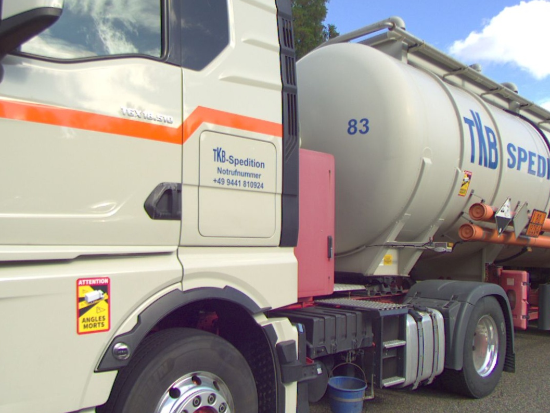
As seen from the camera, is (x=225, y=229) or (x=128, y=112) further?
(x=225, y=229)

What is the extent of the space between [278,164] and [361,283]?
251 centimetres

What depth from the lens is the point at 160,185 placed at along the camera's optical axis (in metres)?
2.61

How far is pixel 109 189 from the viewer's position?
243cm

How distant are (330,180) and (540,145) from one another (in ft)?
13.2

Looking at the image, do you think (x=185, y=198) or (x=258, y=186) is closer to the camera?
(x=185, y=198)

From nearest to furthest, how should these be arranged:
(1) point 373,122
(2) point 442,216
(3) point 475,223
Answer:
1. (1) point 373,122
2. (2) point 442,216
3. (3) point 475,223

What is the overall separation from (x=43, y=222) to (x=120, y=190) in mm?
414

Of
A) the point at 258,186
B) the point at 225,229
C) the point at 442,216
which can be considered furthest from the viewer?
the point at 442,216

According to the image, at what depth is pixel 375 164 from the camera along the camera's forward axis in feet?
15.8

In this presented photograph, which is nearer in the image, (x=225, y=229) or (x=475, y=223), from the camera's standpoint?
(x=225, y=229)

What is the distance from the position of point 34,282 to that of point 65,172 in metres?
0.49

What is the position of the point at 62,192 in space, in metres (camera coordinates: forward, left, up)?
(2.26, 0.96, 0.06)

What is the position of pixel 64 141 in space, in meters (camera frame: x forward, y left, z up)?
(2.27, 0.95, 0.28)

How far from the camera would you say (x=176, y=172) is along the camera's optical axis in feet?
8.86

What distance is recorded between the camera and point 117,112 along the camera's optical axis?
2.46 m

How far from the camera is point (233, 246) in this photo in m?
2.99

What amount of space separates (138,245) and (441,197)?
364 cm

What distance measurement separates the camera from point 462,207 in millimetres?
5695

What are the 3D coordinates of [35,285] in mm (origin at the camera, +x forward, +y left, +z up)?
(2122, 1032, -325)

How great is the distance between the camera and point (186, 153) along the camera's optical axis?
275 centimetres

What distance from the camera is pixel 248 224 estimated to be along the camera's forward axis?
3062 millimetres

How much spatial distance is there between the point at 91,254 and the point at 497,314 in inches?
176
